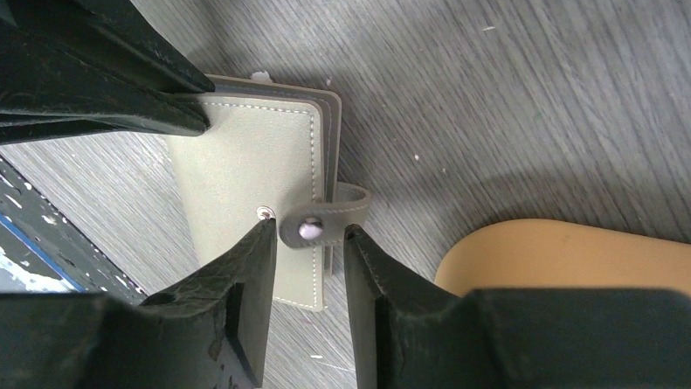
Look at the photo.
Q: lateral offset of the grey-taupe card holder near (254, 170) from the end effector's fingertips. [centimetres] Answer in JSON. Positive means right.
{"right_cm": -2.1}
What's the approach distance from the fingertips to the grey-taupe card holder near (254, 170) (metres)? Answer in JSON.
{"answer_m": 0.019}
